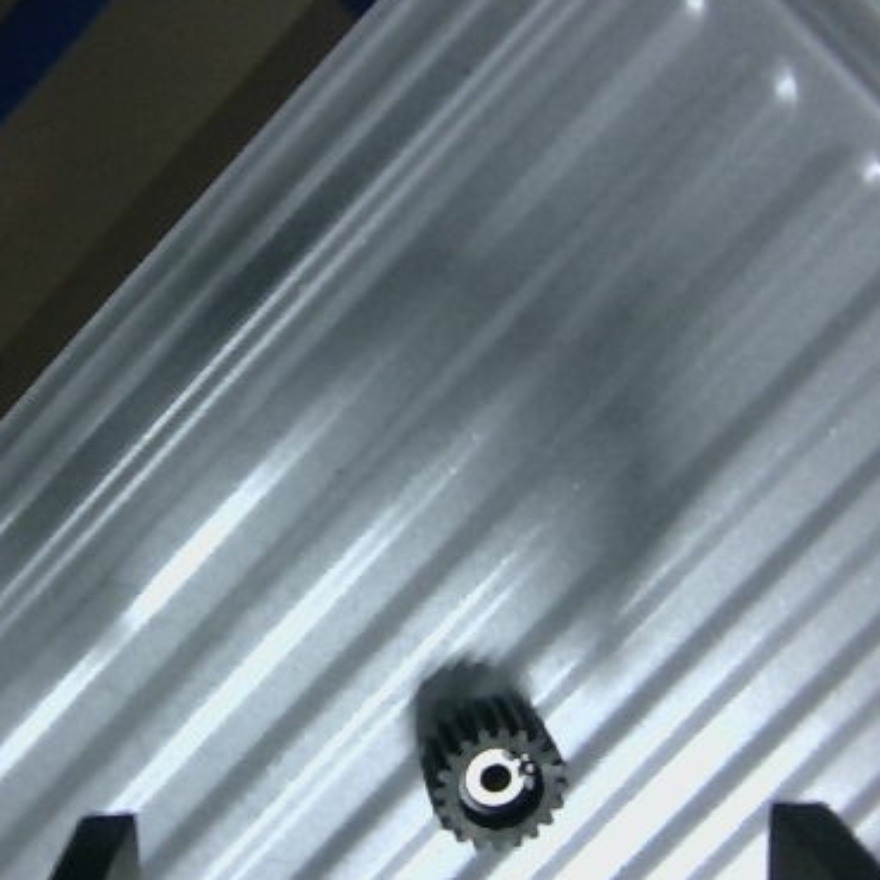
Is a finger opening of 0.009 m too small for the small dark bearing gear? Yes.
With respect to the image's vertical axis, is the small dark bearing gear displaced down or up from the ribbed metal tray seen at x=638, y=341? Down.
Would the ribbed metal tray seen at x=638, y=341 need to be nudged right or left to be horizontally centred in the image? Left.
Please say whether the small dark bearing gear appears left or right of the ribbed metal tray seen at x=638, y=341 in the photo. Left.
